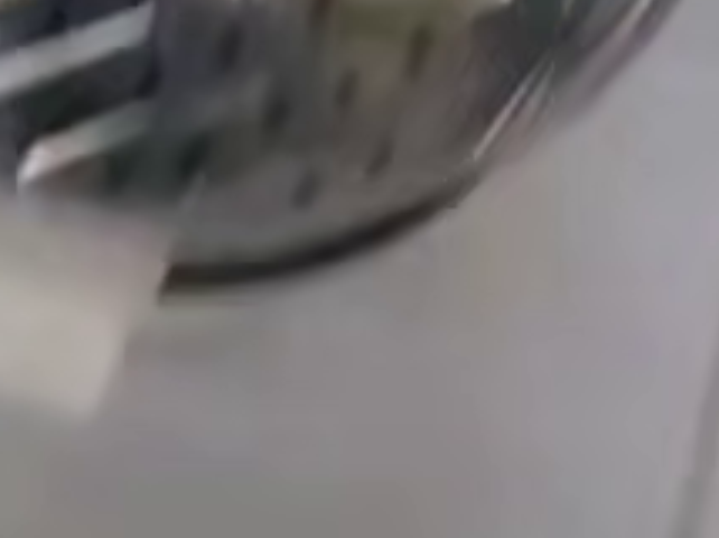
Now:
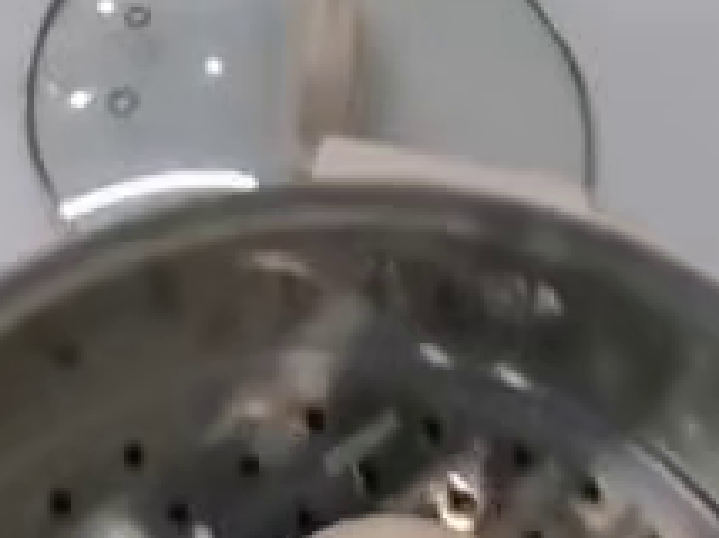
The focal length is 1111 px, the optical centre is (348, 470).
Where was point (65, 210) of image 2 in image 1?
out of view
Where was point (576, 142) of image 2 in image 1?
out of view
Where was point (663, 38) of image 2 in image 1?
out of view
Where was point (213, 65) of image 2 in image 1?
out of view
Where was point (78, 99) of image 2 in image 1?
out of view
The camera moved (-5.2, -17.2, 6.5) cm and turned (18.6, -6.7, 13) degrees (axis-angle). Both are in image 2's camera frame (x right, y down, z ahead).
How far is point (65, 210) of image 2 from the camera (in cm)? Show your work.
Match in image 1: out of view, so can't triangulate
Depth by eye ≈ 53.1 cm
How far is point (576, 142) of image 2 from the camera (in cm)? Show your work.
Match in image 1: out of view, so can't triangulate
Depth by eye ≈ 56.7 cm
